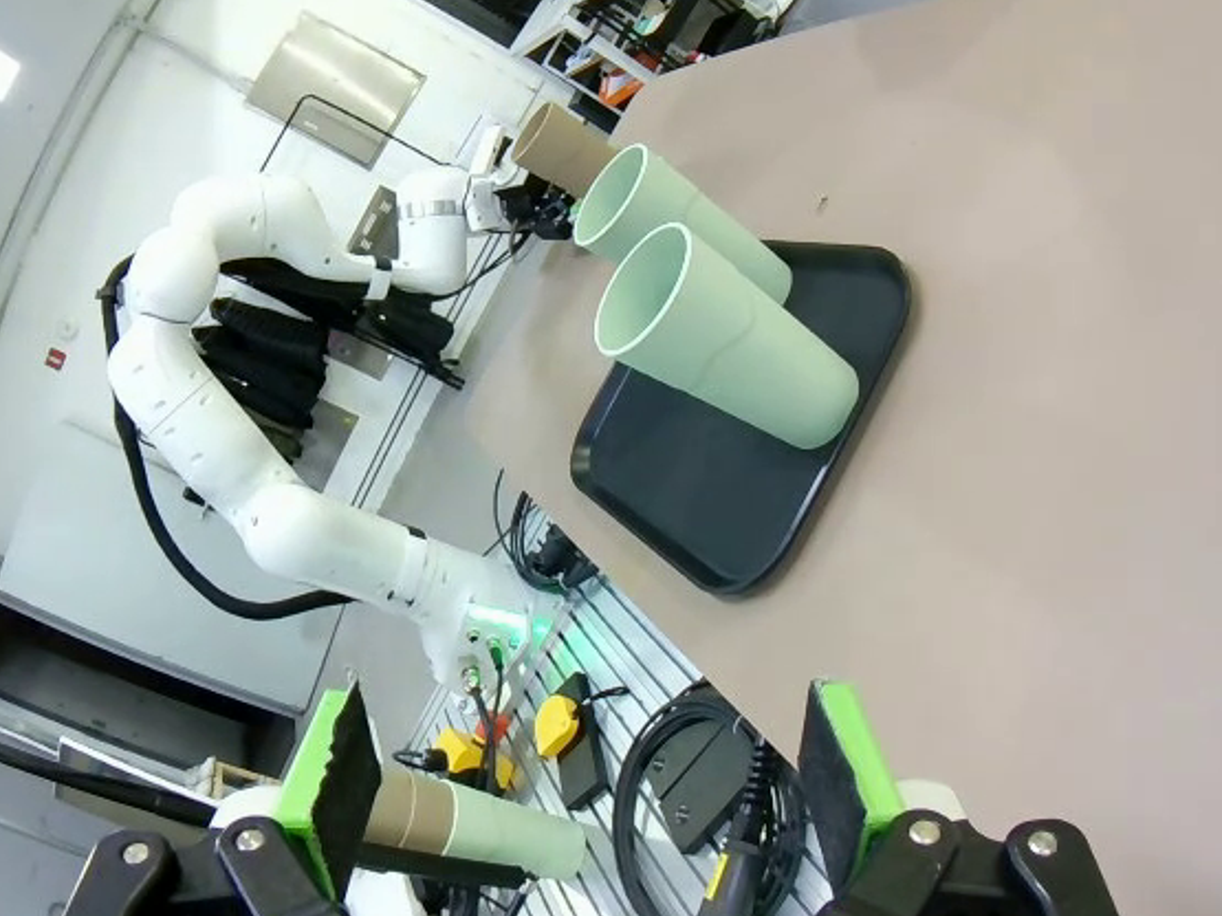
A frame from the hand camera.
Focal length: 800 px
Does the mint cup at pixel [679, 318] measure wider than 50 millimetres across? True or false? true
